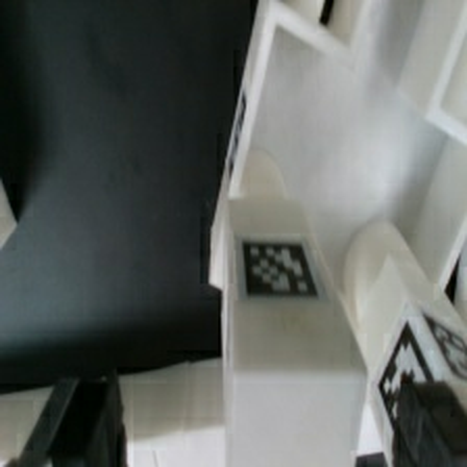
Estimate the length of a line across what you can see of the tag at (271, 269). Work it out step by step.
True size ≈ 1.9 cm
Edge pixels: (244, 269), (309, 269)
Apparent size = 309 − 244 = 65 px
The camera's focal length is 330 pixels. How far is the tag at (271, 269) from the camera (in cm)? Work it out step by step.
Depth = focal length × true size / apparent size = 330 × 1.9 / 65 = 9.6 cm
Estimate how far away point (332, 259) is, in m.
0.171
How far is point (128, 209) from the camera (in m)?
0.165
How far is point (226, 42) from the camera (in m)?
0.145
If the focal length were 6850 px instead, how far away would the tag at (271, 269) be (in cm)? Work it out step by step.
Depth = focal length × true size / apparent size = 6850 × 1.9 / 65 = 200.2 cm
